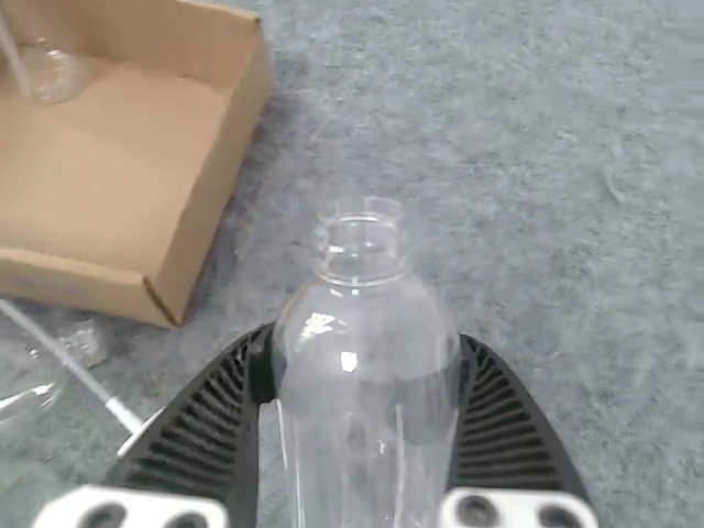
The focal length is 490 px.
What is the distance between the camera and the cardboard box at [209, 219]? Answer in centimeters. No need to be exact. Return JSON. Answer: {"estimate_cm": 24}
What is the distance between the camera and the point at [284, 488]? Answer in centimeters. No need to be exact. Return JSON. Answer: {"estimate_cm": 21}
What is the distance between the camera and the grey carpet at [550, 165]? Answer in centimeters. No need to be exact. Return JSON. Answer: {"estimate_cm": 30}
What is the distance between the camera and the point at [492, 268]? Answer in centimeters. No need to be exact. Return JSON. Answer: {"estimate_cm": 26}
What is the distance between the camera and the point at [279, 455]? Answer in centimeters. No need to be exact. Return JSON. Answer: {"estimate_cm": 21}
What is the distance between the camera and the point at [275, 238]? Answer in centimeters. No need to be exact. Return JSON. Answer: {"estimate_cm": 26}
